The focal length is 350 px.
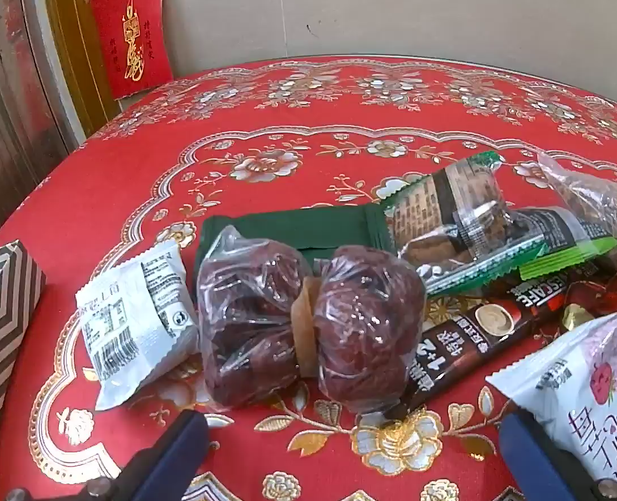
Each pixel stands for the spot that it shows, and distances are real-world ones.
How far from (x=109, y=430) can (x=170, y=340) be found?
0.050 metres

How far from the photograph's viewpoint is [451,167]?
0.492 feet

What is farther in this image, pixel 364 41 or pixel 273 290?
pixel 364 41

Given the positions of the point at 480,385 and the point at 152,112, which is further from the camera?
the point at 152,112

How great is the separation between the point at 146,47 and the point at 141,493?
0.679m

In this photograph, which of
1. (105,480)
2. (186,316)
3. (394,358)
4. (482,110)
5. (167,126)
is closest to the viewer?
(105,480)

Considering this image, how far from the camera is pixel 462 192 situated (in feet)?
0.427

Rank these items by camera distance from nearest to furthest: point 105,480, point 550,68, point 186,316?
1. point 105,480
2. point 186,316
3. point 550,68

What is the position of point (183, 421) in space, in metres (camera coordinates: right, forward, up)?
(-0.041, 0.094, -0.051)

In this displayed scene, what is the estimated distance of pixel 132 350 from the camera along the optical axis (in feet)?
0.376

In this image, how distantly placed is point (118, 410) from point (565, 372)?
0.160m

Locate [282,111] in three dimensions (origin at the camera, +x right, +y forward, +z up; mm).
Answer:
(-28, 317, 135)

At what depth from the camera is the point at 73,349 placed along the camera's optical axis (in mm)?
143

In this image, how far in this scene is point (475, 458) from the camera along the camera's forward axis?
3.53 inches

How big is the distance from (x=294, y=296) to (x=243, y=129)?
0.233m

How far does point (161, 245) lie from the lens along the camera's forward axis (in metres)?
0.172

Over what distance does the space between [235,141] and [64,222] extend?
15.8 cm

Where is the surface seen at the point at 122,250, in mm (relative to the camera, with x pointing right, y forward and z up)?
(-114, 192, 4)

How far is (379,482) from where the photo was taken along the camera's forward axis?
9.0 centimetres

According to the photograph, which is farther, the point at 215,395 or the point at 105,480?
the point at 215,395

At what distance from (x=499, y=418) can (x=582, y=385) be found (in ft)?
0.127

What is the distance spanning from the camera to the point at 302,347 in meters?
0.101

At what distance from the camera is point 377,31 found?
48.2 cm
